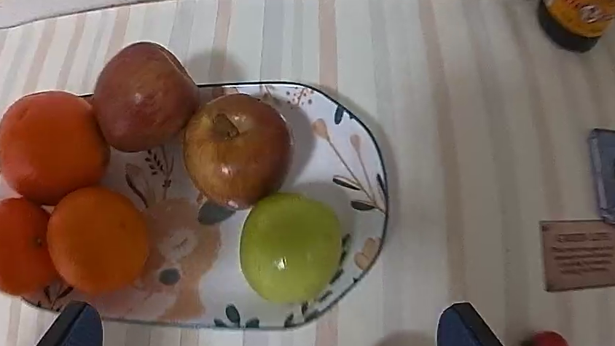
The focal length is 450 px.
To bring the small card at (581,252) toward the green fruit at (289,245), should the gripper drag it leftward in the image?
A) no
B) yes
B
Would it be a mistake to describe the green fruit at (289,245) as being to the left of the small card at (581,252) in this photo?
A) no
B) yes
A
